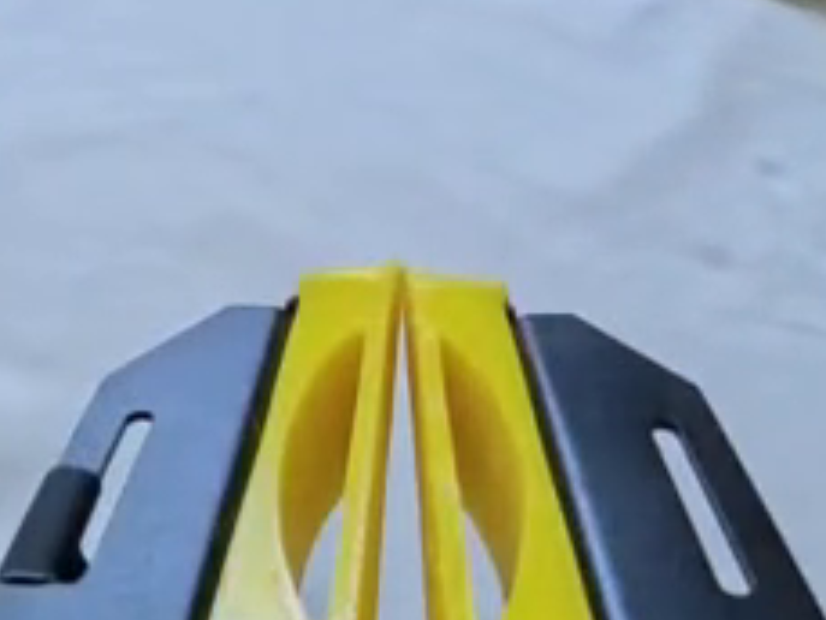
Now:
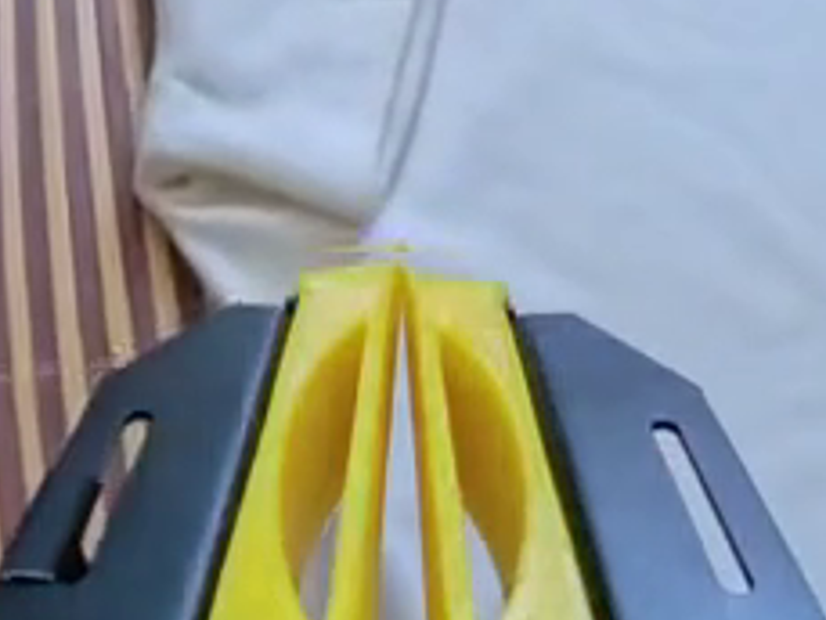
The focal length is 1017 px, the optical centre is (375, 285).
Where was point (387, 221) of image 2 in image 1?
out of view
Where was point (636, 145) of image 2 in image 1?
[106, 213]
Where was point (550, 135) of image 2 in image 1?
[6, 237]
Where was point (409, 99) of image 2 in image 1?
out of view
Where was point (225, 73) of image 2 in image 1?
out of view
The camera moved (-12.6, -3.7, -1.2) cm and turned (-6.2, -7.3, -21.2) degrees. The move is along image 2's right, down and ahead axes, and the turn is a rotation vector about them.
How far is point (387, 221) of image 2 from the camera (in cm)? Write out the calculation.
In image 1: out of view, so can't triangulate
Depth ≈ 31.7 cm
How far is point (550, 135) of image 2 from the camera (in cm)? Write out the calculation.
In image 1: (6, 237)
Lens distortion: too large to triangulate
Depth ≈ 36.0 cm
